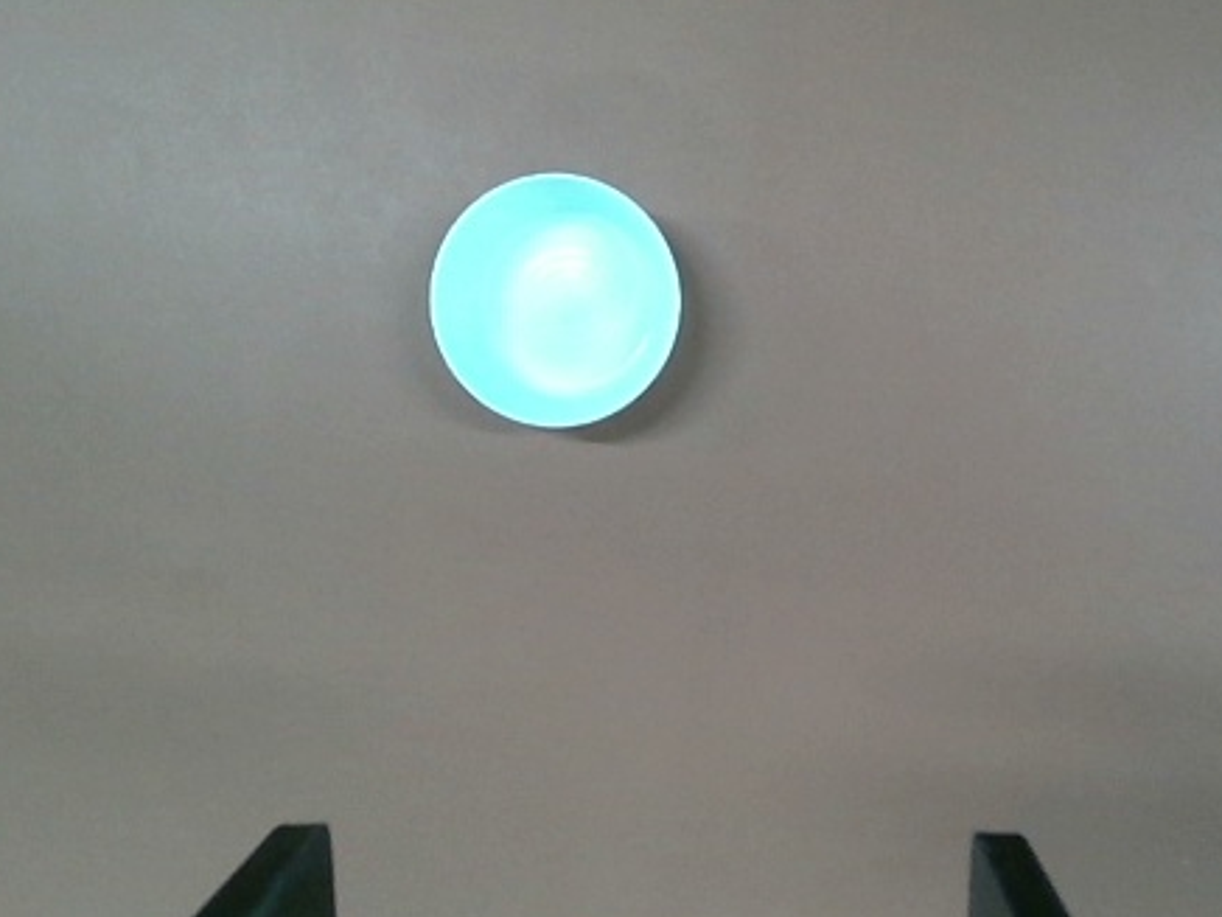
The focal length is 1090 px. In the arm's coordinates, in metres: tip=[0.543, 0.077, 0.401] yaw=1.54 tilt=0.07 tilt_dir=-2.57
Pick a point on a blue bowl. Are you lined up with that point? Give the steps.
Blue bowl: at (553, 295)
Where the gripper would land: (734, 528)
Offset right in the picture ≈ -0.092 m
Offset up in the picture ≈ 0.122 m
Picture right, in the arm's axes = (cos(yaw), sin(yaw)) = (cos(1.54), sin(1.54)) = (0.031, 1.000)
Picture up, in the arm's axes = (-sin(yaw), cos(yaw)) = (-1.000, 0.031)
Move = offset right · picture right + offset up · picture up = -0.092 · (0.031, 1.000) + 0.122 · (-1.000, 0.031) = (-0.125, -0.088) m
Goal = tip + move = (0.543, 0.077) + (-0.125, -0.088) = (0.418, -0.011) m
Distance to move = √((-0.125)² + (-0.088)²) = 0.153 m
Lined up (within 0.02 m)? 0.153 ≥ 0.02, so no
